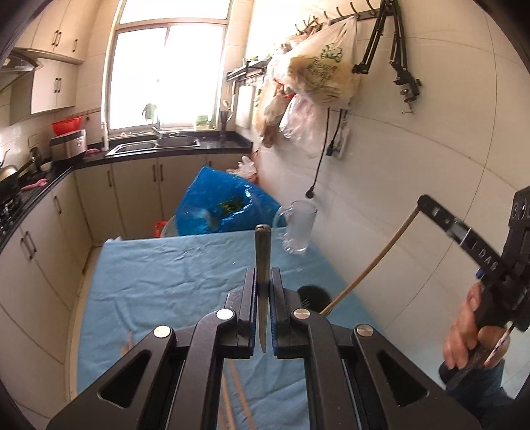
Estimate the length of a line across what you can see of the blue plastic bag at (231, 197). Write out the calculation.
Actual span ≈ 38.2 cm
Edges: (181, 202), (268, 194)
Span in pixels = sqrt((268 - 181)^2 + (202 - 194)^2) = 87 px
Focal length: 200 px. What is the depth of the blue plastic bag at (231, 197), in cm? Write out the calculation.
Depth = focal length * actual span / span in pixels = 200 * 38.2 / 87 = 87.8 cm
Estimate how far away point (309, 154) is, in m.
0.737
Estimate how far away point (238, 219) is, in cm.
73.4
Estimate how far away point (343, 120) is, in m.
0.612
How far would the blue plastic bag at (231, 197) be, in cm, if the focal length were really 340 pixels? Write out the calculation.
Depth = focal length * actual span / span in pixels = 340 * 38.2 / 87 = 149.3 cm
